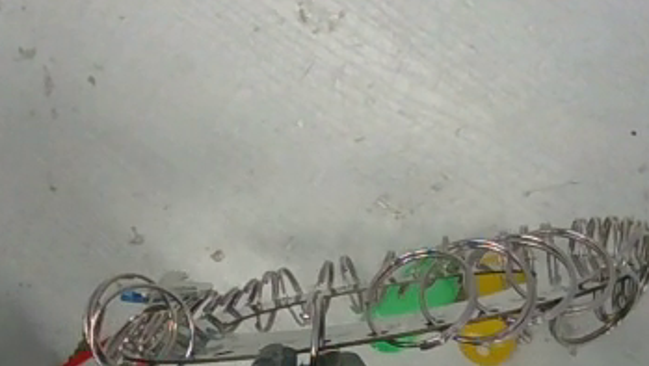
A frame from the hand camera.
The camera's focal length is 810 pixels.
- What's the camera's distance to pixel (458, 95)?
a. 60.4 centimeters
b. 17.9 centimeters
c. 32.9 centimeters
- c
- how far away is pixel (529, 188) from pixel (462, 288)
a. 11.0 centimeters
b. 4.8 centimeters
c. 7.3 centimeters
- b
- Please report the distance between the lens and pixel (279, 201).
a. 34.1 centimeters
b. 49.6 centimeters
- a
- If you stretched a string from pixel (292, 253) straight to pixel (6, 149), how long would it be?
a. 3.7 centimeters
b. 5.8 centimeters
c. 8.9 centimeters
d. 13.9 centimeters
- d
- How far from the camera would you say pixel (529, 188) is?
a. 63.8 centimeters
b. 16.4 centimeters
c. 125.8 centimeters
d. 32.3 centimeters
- d
